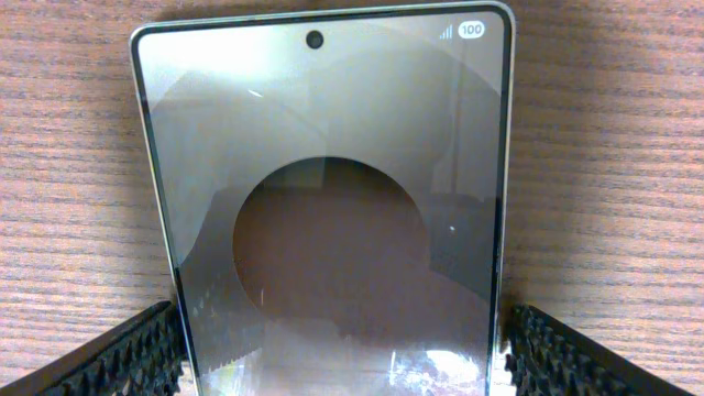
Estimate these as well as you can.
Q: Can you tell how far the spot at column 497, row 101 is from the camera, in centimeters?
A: Around 7.4 centimeters.
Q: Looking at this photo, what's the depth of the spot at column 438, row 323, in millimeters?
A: It's roughly 87 millimeters from the lens.
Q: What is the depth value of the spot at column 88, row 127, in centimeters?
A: It's roughly 8.6 centimeters from the lens.
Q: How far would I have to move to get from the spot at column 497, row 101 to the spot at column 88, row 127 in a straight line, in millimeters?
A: Just about 95 millimeters.
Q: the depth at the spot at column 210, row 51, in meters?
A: Close to 0.072 meters.
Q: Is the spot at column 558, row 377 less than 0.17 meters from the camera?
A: Yes.
